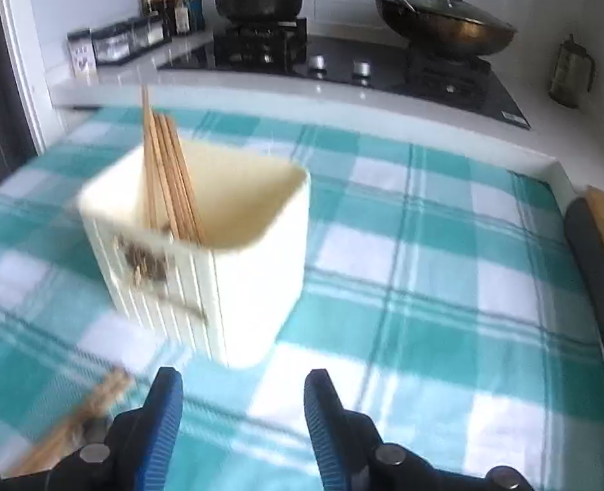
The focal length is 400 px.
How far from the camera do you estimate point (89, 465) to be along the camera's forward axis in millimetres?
63

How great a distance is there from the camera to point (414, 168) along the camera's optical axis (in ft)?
1.900

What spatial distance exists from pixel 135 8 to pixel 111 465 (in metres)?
1.232

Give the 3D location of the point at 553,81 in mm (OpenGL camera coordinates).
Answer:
(705, 453, -865)

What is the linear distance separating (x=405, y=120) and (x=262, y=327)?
44.4cm

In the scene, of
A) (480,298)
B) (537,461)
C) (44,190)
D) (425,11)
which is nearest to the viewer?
(537,461)

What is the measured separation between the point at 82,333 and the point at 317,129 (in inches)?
18.80

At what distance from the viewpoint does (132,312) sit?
0.330 meters

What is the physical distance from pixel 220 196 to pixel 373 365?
8.27 inches

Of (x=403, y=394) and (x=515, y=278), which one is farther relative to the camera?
(x=515, y=278)

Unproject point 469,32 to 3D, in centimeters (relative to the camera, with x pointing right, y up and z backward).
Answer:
(33.7, 40.9, -63.9)

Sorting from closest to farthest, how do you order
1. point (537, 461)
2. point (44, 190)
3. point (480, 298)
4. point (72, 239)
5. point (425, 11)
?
point (537, 461), point (480, 298), point (72, 239), point (44, 190), point (425, 11)

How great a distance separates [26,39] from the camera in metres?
0.614

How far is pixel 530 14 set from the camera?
33.28 inches

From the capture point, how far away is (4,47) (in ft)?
1.960

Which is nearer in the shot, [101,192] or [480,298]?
[101,192]

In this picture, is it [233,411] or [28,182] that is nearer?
[233,411]

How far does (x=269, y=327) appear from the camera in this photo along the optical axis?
0.323m

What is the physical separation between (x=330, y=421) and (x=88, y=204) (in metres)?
0.274

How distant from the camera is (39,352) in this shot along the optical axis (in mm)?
305

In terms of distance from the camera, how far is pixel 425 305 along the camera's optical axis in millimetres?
383

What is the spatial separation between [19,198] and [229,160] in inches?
15.24

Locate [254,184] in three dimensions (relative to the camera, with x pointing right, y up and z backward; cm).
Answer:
(-4.2, 5.4, -35.0)
